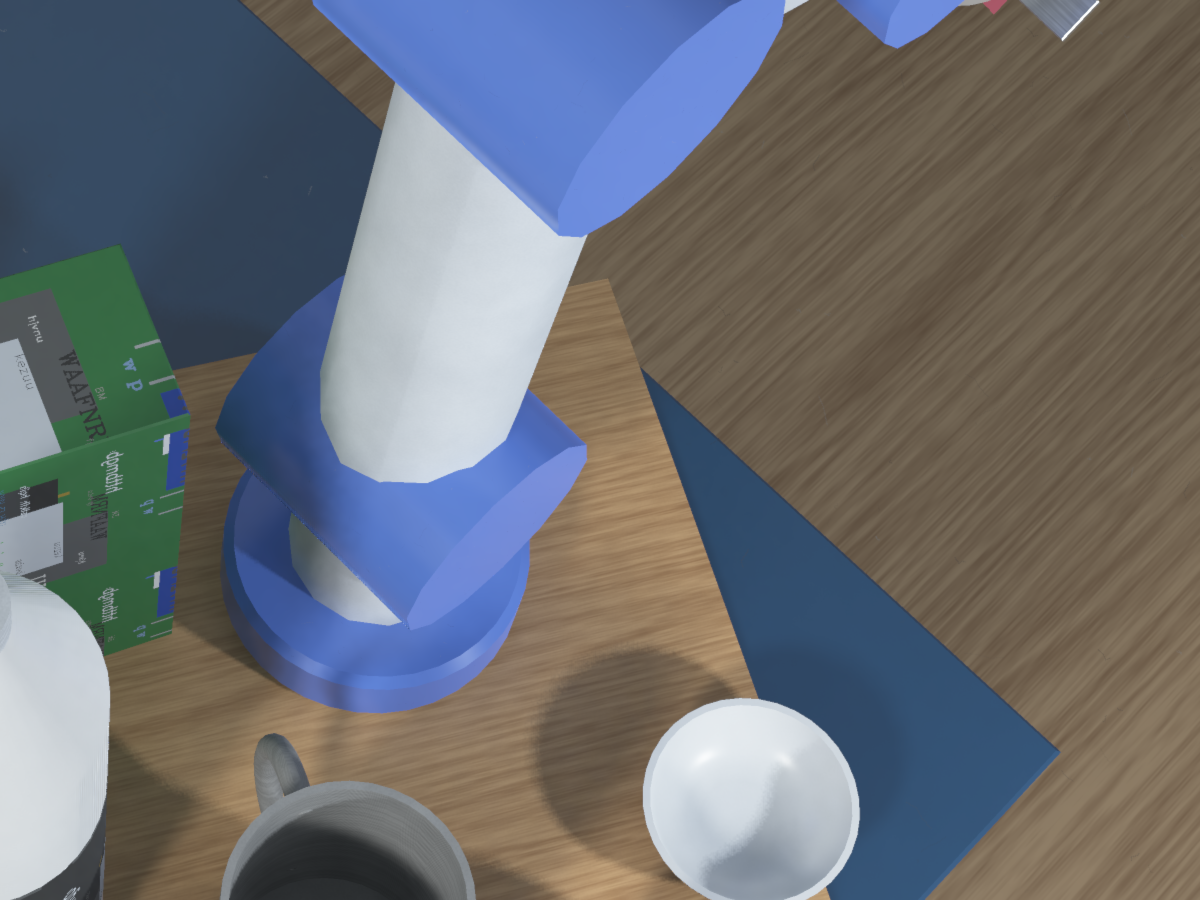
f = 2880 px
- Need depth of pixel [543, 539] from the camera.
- 120.2 cm
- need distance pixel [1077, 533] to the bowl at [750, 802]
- 93.3 cm
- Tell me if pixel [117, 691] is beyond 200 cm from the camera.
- nope
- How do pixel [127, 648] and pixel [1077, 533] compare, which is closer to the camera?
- pixel [127, 648]
